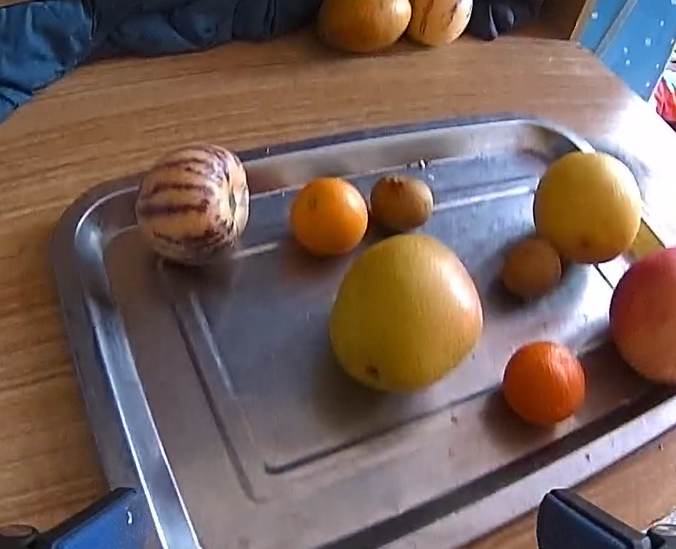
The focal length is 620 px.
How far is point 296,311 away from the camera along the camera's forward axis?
0.852ft

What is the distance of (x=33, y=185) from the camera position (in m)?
0.28

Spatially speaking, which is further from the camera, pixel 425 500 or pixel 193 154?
pixel 193 154

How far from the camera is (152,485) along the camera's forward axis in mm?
191

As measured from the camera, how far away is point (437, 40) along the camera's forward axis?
0.42 meters

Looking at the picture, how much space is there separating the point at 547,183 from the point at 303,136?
135 mm

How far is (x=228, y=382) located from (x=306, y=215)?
0.08 m

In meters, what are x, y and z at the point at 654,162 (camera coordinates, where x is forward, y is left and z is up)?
(0.390, -0.222, 0.084)

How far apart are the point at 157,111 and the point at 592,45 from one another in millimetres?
505

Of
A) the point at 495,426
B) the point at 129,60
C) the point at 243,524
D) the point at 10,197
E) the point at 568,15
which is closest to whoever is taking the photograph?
the point at 243,524

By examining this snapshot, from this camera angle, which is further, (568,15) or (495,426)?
(568,15)

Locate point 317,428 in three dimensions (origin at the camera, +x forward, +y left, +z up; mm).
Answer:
(227, 8, -58)

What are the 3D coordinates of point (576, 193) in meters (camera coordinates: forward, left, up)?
(0.278, -0.113, 0.041)

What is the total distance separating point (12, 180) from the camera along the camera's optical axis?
0.936 ft

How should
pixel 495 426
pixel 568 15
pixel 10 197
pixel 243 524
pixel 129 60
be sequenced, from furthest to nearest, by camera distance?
pixel 568 15
pixel 129 60
pixel 10 197
pixel 495 426
pixel 243 524

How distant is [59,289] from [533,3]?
0.44 metres

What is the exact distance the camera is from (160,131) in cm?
32.5

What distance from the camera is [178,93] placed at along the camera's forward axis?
350 millimetres

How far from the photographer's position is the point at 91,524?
105 mm

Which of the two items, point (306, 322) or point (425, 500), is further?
point (306, 322)

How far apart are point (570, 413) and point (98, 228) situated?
219 mm

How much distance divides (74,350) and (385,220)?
15.2 centimetres

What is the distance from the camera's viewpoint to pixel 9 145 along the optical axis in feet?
0.99
